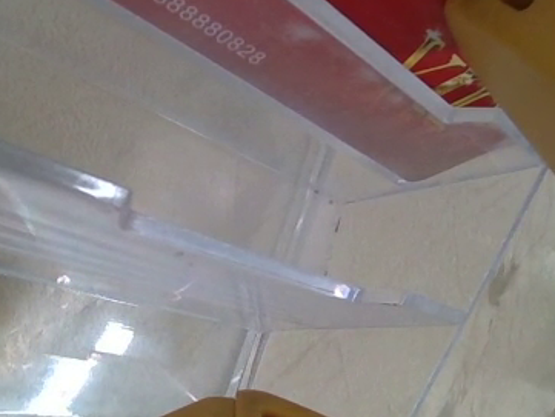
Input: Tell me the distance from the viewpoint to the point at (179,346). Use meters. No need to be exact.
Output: From the lens, the point at (179,346) is about 0.14 meters away.
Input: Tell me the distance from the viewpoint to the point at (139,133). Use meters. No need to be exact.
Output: From the lens, the point at (139,133) is about 0.12 meters away.
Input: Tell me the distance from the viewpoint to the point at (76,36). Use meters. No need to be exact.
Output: From the lens, the point at (76,36) is about 0.11 meters away.
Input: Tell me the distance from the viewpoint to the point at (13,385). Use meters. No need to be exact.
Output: From the lens, the point at (13,385) is about 0.11 meters away.
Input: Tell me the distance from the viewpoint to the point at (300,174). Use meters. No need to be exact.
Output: From the lens, the point at (300,174) is about 0.15 meters away.
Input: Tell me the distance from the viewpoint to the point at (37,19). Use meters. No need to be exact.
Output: From the lens, the point at (37,19) is about 0.10 meters away.
